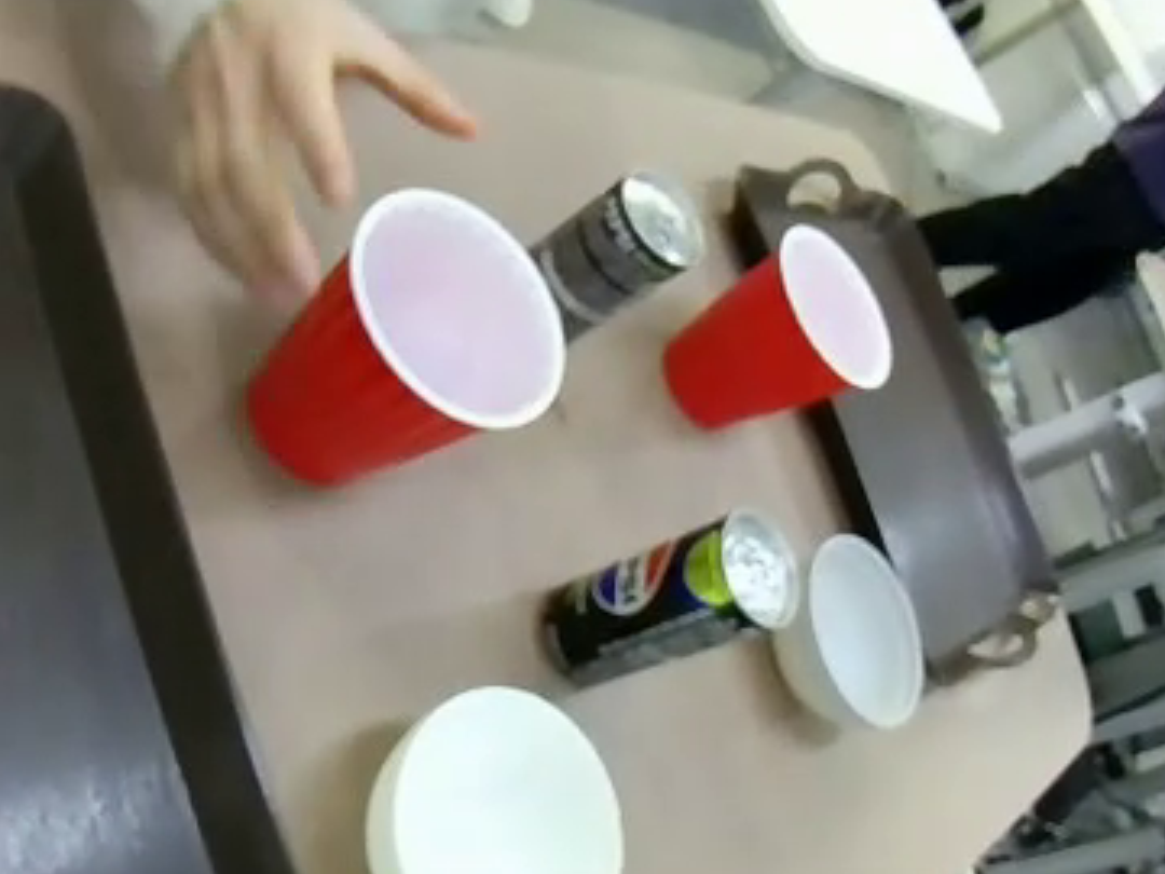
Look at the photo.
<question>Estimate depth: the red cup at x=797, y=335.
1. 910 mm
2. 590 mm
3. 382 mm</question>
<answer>2.</answer>
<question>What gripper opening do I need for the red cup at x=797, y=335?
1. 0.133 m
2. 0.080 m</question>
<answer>2.</answer>
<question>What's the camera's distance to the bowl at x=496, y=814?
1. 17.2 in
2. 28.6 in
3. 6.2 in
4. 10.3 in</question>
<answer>1.</answer>
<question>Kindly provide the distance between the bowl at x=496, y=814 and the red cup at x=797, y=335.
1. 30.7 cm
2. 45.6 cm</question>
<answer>1.</answer>
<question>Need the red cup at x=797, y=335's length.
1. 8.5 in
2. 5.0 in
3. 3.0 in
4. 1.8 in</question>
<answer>2.</answer>
